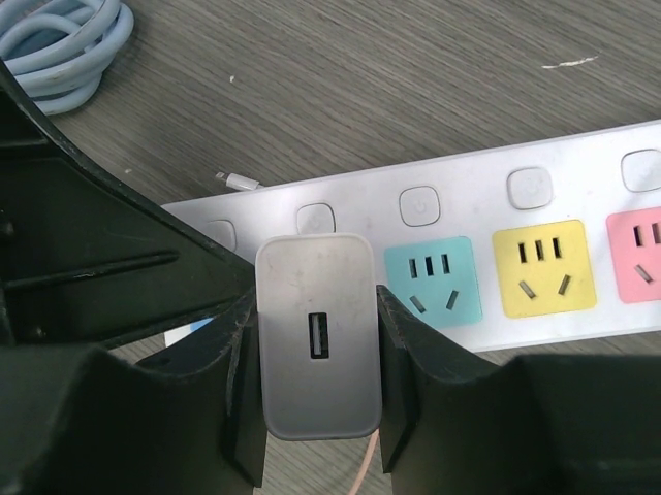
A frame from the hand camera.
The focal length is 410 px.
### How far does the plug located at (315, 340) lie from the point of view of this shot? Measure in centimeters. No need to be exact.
11

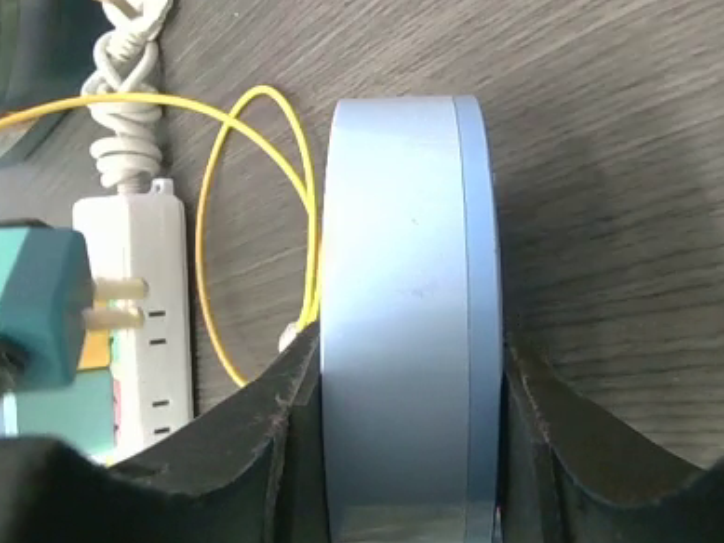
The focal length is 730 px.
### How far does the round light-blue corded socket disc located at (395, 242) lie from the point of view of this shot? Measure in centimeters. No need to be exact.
11

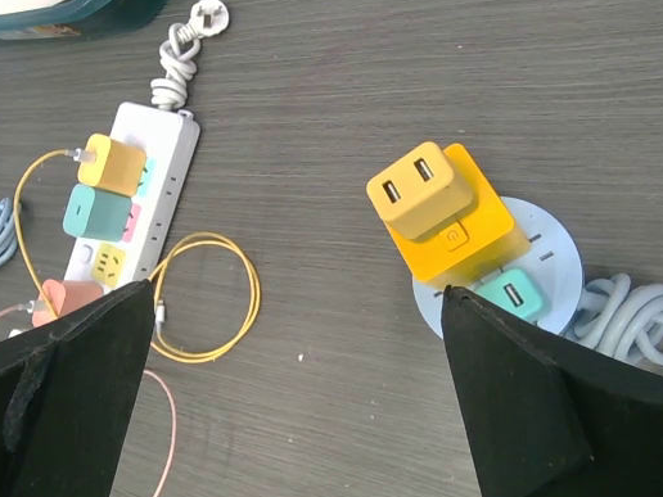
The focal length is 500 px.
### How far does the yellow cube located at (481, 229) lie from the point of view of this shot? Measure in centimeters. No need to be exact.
26

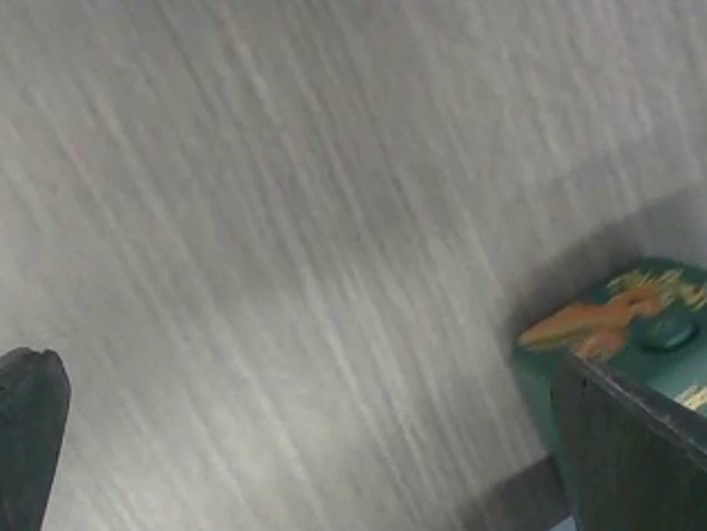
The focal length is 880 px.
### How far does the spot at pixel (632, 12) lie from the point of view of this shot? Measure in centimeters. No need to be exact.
24

